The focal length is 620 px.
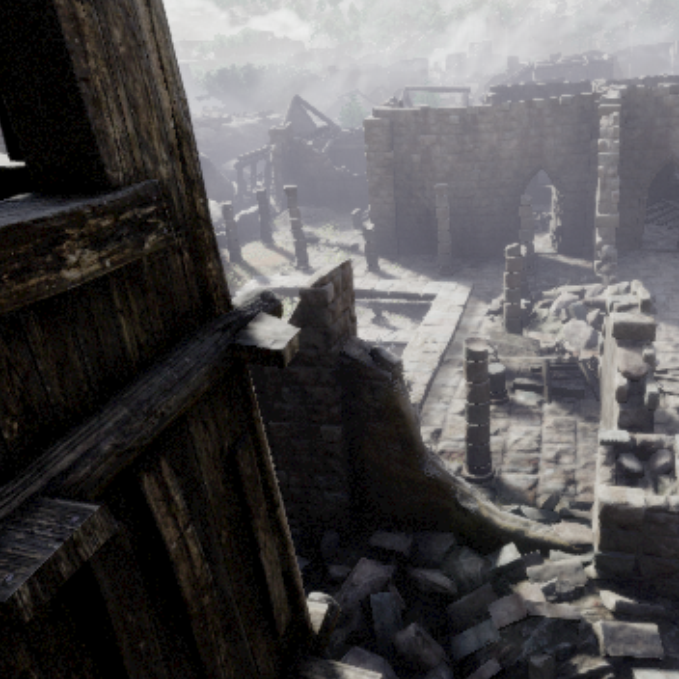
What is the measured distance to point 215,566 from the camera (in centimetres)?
373

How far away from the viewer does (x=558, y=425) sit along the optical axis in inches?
613

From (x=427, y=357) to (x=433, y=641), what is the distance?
34.6 feet

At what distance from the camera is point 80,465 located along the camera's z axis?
2.56m

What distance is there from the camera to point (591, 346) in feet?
62.2

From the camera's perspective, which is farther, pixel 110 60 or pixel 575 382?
pixel 575 382

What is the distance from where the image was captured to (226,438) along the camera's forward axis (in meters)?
3.78

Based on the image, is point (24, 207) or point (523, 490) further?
point (523, 490)

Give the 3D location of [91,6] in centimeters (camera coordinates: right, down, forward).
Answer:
(-104, -141, 258)

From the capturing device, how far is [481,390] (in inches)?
512

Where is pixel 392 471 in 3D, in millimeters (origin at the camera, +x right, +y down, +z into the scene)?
(971, 2298, 11057)

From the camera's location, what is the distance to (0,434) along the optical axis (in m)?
2.36

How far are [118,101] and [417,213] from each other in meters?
27.3

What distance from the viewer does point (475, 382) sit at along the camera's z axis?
12940mm

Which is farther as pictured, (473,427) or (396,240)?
(396,240)

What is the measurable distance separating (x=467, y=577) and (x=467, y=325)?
1237 cm

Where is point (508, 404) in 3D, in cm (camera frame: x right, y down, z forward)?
(465, 171, 1674)

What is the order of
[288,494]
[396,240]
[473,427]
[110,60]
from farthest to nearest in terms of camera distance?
1. [396,240]
2. [473,427]
3. [288,494]
4. [110,60]

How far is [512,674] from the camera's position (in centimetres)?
909

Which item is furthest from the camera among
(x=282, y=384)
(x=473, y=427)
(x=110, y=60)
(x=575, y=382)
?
(x=575, y=382)

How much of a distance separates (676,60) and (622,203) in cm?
5907

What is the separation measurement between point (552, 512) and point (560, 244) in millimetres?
18009

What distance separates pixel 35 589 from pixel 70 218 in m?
1.33
